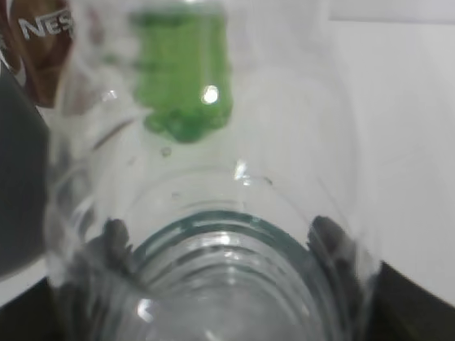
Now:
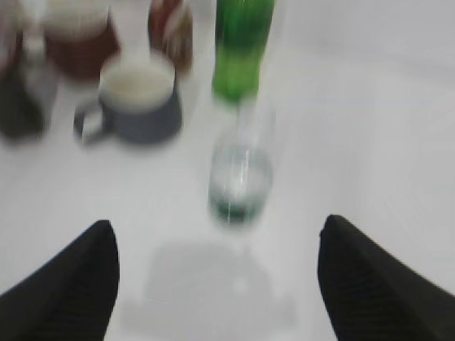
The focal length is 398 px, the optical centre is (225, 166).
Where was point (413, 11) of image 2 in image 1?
out of view
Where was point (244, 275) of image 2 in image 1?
out of view
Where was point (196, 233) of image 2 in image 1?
out of view
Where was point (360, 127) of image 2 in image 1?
[415, 86]
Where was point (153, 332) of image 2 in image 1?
out of view
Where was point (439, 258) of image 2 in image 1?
out of view
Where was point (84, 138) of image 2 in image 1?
out of view
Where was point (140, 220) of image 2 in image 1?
out of view
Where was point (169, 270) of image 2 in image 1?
out of view
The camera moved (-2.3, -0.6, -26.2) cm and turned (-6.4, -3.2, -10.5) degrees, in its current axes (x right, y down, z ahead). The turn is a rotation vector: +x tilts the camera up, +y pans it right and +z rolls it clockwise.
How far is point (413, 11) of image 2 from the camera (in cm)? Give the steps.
In image 1: out of view, so can't triangulate
Depth ≈ 52.2 cm
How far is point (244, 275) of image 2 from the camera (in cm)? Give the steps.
In image 1: out of view, so can't triangulate
Depth ≈ 39.2 cm
